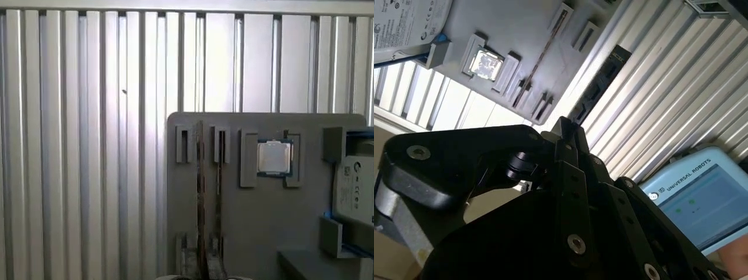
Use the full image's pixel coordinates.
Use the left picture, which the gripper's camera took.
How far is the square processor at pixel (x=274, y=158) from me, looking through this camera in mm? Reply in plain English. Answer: The camera is 332 mm from the square processor at pixel (x=274, y=158).
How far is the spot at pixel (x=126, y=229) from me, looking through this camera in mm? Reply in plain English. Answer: The camera is 339 mm from the spot at pixel (x=126, y=229).
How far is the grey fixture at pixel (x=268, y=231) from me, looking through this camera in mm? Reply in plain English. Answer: The camera is 339 mm from the grey fixture at pixel (x=268, y=231).
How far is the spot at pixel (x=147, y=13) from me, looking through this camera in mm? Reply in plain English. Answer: The camera is 343 mm from the spot at pixel (x=147, y=13).
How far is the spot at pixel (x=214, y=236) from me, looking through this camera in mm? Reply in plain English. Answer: The camera is 331 mm from the spot at pixel (x=214, y=236).
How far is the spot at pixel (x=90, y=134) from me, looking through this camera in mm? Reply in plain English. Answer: The camera is 338 mm from the spot at pixel (x=90, y=134).
